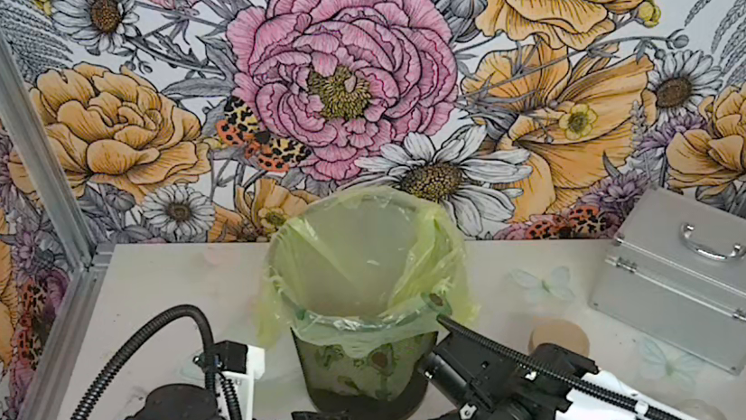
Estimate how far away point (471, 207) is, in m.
1.221
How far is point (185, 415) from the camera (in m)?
0.541
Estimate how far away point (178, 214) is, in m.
1.225
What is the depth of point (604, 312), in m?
1.148
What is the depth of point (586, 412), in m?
0.546
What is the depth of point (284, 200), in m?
1.202
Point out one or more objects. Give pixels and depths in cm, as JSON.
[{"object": "green plastic bin liner", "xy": [367, 272], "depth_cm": 94.1}, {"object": "silver metal case", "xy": [708, 281], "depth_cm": 98.4}]
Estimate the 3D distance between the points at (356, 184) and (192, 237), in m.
0.330
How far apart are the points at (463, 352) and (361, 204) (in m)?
0.345
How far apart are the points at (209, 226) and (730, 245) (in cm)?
86.1
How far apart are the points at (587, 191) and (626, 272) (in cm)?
20.5
